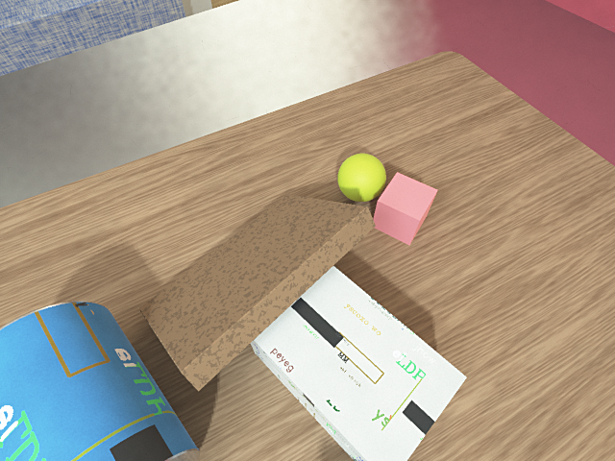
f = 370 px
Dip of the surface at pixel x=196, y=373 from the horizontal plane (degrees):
55
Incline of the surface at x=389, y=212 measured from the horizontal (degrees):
89
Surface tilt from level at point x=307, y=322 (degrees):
0
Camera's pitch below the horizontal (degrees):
56
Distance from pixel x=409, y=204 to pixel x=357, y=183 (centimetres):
4.3
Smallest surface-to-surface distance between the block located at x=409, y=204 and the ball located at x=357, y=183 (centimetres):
0.5
